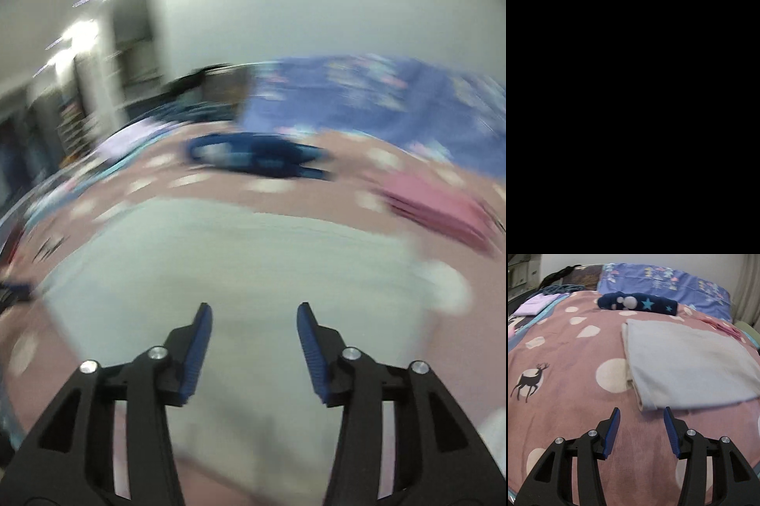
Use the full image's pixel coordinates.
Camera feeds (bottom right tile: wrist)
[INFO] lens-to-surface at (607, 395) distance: 15.7 cm
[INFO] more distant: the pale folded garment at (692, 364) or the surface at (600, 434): the pale folded garment at (692, 364)
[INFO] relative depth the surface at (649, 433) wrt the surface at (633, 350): -8.7 cm
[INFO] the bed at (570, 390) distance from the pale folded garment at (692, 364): 22.3 cm
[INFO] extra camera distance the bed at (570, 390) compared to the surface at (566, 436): 4.6 cm
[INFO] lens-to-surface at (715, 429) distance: 12.9 cm
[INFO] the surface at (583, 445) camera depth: 6.3 cm
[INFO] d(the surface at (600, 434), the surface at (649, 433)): 6.8 cm
